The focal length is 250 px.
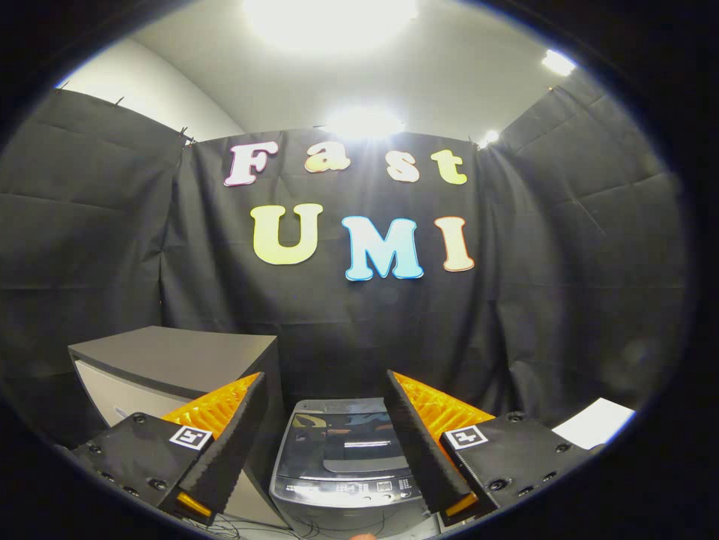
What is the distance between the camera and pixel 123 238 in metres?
0.648

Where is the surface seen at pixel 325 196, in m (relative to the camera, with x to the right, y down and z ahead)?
(-0.154, -0.399, 1.109)

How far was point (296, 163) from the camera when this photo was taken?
1.138 m

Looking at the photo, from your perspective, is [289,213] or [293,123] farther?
[293,123]

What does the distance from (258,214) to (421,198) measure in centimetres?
78.2

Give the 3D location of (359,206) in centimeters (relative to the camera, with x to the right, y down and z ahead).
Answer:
(0.3, -33.6, 110.3)

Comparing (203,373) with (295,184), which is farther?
(295,184)

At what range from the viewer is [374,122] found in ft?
7.753

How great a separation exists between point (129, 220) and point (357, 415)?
118.4 cm

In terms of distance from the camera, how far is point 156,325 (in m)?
0.801

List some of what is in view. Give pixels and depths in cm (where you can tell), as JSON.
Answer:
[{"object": "washing machine", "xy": [346, 469]}, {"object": "white sheet", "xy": [595, 422]}, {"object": "grey cabinet", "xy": [175, 360], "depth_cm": 29.7}]

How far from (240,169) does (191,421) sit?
1318 millimetres

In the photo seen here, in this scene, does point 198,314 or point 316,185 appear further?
point 316,185

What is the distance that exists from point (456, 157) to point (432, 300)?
3.145 ft

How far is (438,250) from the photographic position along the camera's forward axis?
1087 mm

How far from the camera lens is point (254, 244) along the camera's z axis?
3.319ft

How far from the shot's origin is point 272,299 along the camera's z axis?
0.973m

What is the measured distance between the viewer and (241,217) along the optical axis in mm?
1024
